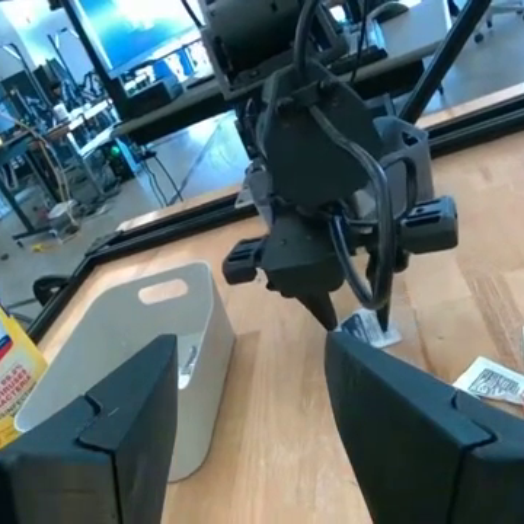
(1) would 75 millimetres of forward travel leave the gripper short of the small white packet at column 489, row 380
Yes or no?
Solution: Yes.
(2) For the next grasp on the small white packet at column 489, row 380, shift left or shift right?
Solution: Right.
